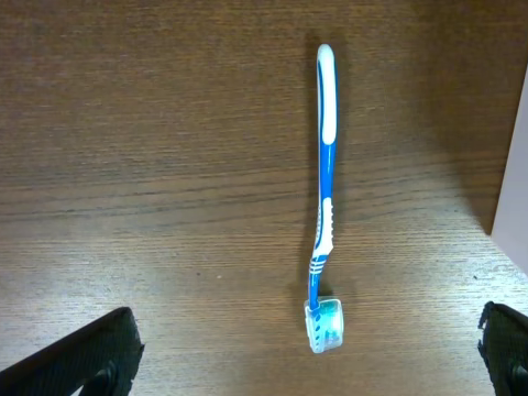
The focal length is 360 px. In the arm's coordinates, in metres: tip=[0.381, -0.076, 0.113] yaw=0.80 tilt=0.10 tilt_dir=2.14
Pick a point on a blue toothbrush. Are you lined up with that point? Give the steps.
Blue toothbrush: pixel (321, 307)
Going straight down, the gripper lands at: (308, 183)
Offset right in the picture ≈ 0.008 m
Offset up in the picture ≈ -0.083 m
Picture right, in the arm's axes = (cos(yaw), sin(yaw)) = (cos(0.80), sin(0.80)) = (0.697, 0.717)
Picture up, in the arm's axes = (-sin(yaw), cos(yaw)) = (-0.717, 0.697)
Move = offset right × picture right + offset up × picture up = 0.008 × (0.697, 0.717) + (-0.083) × (-0.717, 0.697) = (0.065, -0.052) m
Goal = tip + move = (0.381, -0.076) + (0.065, -0.052) = (0.446, -0.128) m
Distance to move = √(0.065² + (-0.052)²) = 0.083 m
Lined up (within 0.02 m)? 0.083 ≥ 0.02, so no
